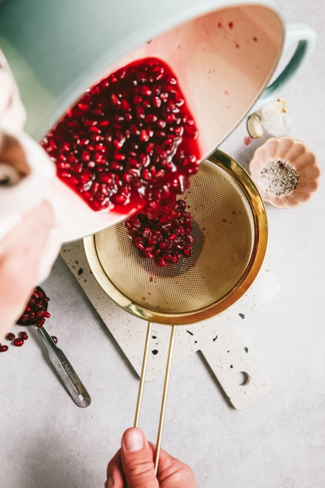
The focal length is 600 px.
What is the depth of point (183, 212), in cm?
65.3
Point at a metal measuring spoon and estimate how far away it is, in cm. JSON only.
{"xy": [63, 366], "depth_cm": 67.0}
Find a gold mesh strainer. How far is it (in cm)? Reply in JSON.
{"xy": [196, 275], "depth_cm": 65.3}
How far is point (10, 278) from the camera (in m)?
0.395
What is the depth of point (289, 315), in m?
0.696
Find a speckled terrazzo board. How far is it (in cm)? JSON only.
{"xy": [186, 336], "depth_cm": 66.9}
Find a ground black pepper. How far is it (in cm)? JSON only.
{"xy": [279, 177], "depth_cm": 67.5}
